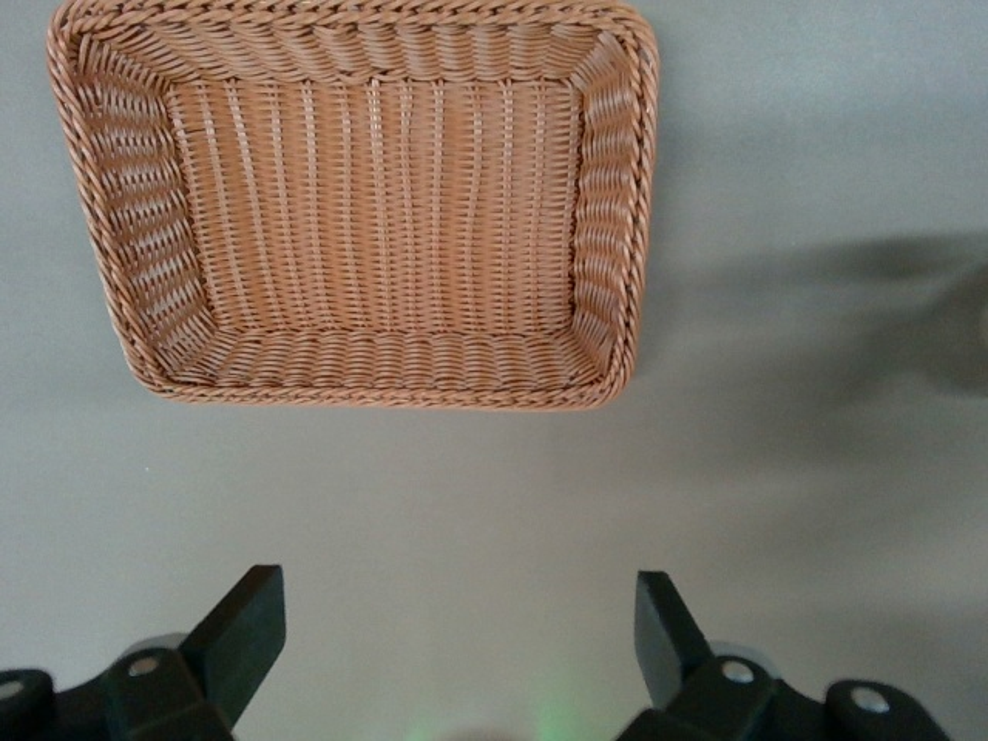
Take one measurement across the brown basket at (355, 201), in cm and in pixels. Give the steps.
True size ~ 34.4 cm
Opposite edges: (84, 204), (649, 204)
Size in pixels = 649 - 84 = 565 px
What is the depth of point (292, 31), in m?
0.337
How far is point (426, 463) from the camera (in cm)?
50.3
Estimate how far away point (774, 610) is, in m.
0.556
